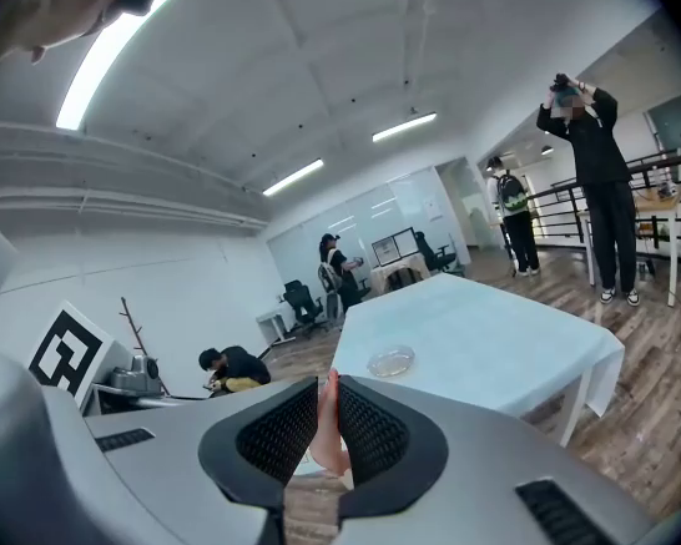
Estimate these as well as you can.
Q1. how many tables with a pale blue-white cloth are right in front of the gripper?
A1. Just one

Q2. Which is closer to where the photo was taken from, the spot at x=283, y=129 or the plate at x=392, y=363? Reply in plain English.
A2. The plate at x=392, y=363 is nearer.

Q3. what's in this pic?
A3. A fisheye view over a gripper's dark textured fingers toward a cloth-covered table with a clear dish, in an office-like room with people in it.

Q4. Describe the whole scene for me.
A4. A wide, tilted view of a white-walled office or lab with a wood-look floor and ceiling strip lights. A table with a pale cloth and a clear dish on it stands in front of the gripper, with a marker board and a small appliance off to the left. Several people are around the room, along with office chairs and monitors at the back.

